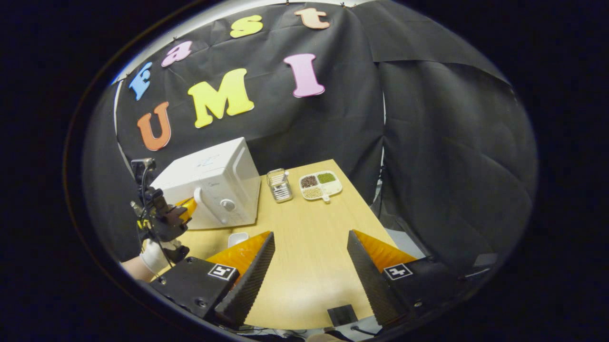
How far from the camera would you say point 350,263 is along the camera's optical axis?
0.315 metres

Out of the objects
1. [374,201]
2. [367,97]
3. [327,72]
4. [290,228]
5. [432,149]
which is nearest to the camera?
[290,228]

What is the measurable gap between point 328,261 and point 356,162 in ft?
2.457

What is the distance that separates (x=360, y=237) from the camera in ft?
0.396

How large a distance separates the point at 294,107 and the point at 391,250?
31.12 inches

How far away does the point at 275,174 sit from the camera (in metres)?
0.610

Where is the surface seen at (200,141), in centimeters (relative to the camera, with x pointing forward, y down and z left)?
(71.4, -22.3, 62.9)

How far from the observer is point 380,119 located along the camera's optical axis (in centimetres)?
79.7

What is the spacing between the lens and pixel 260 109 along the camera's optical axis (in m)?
0.698

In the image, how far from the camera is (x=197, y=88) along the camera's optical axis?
0.546 metres

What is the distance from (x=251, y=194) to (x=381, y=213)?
1.191m

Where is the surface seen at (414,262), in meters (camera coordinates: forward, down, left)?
(0.063, 0.065, -0.069)

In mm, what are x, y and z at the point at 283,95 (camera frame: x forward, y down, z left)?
(677, -462, 119)

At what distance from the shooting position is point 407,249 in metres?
0.847

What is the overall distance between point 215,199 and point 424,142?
915 mm

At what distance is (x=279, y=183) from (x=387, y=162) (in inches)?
30.91

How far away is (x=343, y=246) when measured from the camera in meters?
0.369

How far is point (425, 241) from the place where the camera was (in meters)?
0.723

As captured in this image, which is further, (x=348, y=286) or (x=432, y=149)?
(x=432, y=149)

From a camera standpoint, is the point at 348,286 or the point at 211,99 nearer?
the point at 348,286

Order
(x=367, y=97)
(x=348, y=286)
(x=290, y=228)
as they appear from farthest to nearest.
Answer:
(x=367, y=97) > (x=290, y=228) > (x=348, y=286)

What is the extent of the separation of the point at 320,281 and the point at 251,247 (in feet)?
0.976

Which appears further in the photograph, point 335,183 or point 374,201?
point 374,201
